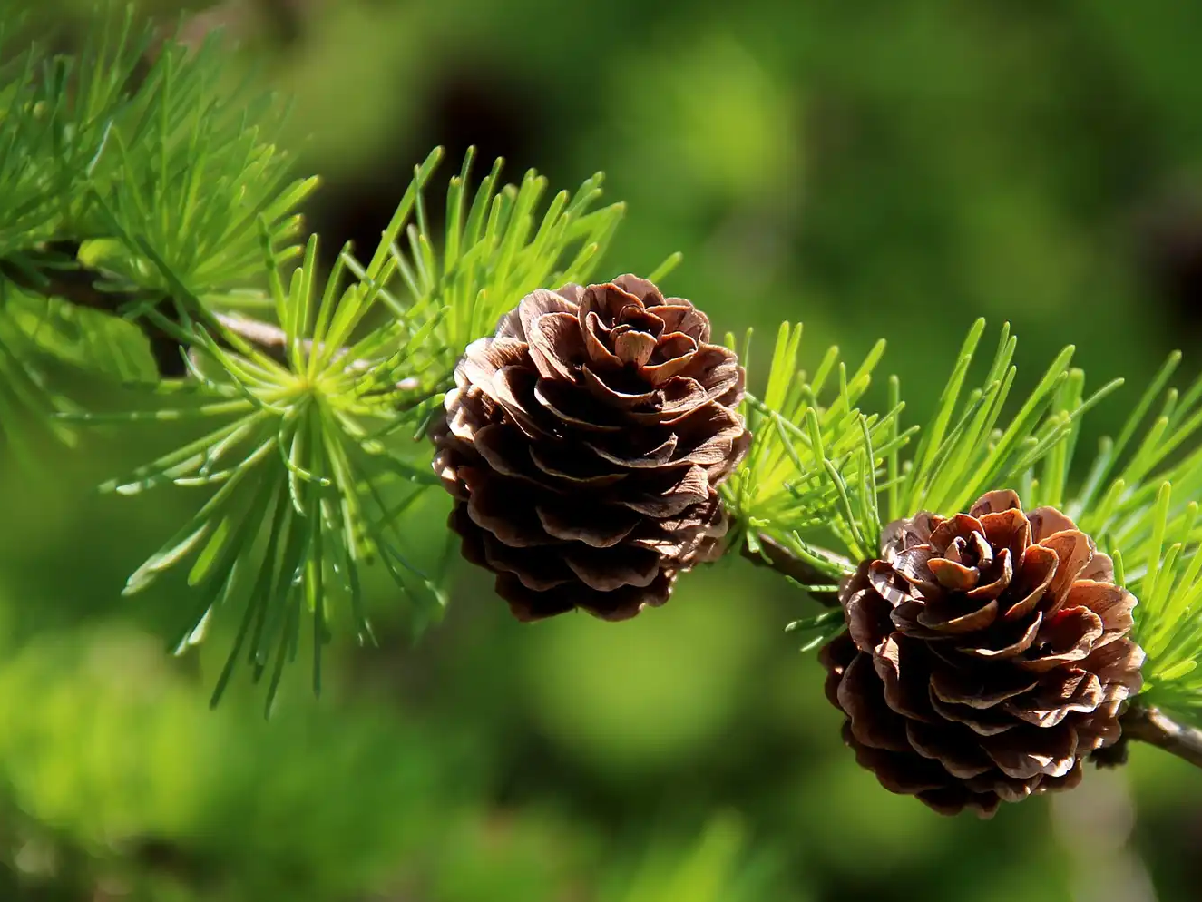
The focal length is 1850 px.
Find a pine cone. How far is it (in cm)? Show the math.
Location: (591, 446)
Edge pixels: (538, 617), (642, 279)
Apparent span = sqrt((642 - 538)^2 + (617 - 279)^2) = 354 px
Actual span ≈ 2.9 cm
Depth = focal length * actual span / apparent span = 1850 * 2.9 / 354 = 15.2 cm
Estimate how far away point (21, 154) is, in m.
0.164
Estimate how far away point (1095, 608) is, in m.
0.152
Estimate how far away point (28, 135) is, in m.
0.166
